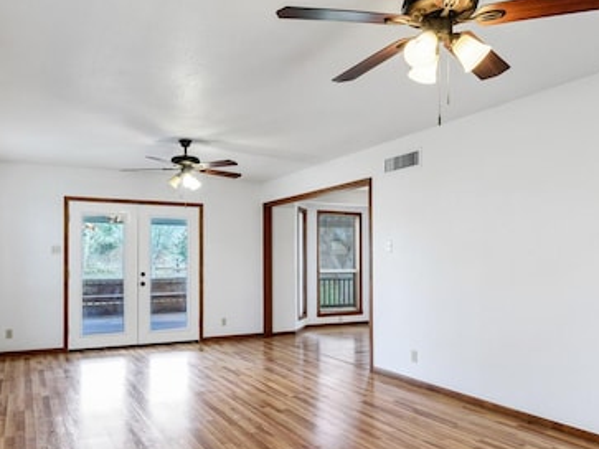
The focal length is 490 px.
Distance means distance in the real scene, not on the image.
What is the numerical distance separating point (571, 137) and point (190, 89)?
2.91 meters

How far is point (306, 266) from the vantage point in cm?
920

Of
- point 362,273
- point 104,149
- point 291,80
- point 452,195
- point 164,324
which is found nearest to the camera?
point 291,80

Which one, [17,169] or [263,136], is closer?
[263,136]

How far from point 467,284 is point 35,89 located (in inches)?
158

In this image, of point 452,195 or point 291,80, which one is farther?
point 452,195

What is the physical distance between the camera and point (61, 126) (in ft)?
15.5

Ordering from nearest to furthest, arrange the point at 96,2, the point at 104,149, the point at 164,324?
the point at 96,2 → the point at 104,149 → the point at 164,324

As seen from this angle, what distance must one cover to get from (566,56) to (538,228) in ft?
4.37

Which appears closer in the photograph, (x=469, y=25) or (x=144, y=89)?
(x=469, y=25)

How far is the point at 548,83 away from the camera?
383cm

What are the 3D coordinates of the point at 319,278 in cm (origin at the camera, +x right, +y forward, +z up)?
(36, 940, -104)

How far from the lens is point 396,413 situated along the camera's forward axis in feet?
13.7

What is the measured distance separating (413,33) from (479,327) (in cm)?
277

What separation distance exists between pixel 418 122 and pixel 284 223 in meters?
4.14

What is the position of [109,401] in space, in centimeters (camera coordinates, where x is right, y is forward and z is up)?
(-176, 441, -164)

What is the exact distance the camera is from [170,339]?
24.6ft

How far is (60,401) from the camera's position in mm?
4378

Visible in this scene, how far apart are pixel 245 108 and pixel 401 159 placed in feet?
6.52

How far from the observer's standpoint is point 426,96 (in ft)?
13.4

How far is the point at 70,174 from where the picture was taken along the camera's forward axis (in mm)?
6881

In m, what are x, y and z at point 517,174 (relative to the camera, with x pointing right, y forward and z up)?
(1.81, 4.21, 0.42)

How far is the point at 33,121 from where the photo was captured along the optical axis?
14.9ft
